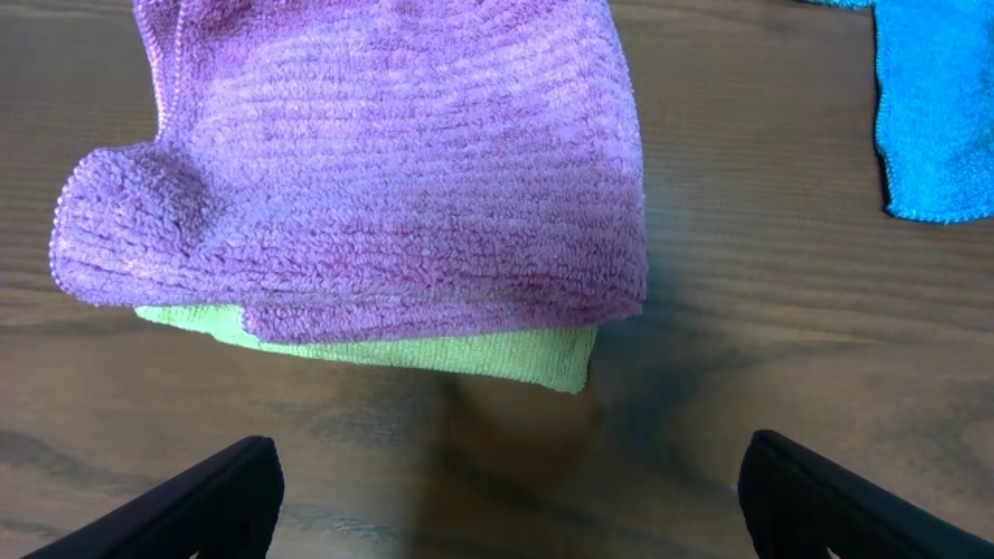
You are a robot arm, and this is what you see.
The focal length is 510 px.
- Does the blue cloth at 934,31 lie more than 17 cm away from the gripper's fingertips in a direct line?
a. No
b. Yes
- b
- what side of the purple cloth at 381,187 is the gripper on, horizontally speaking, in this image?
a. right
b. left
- a
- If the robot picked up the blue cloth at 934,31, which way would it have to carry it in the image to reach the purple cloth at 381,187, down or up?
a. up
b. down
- b
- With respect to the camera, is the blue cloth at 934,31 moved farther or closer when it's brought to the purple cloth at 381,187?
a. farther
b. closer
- b
